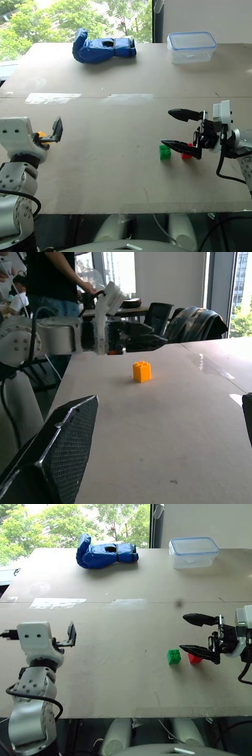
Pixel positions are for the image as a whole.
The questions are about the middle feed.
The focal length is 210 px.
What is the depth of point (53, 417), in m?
0.07
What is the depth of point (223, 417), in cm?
35.5
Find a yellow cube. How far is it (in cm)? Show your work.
Pixel: (141, 370)
Opposite edges: (141, 361), (142, 382)
Span in the image = √((142 − 141)² + (382 − 361)²) = 21 px
Physical span ≈ 4.9 cm
Distance = focal length × physical span / span in the image = 210 × 4.9 / 21 = 49.0 cm
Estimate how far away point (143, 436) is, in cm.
32.2
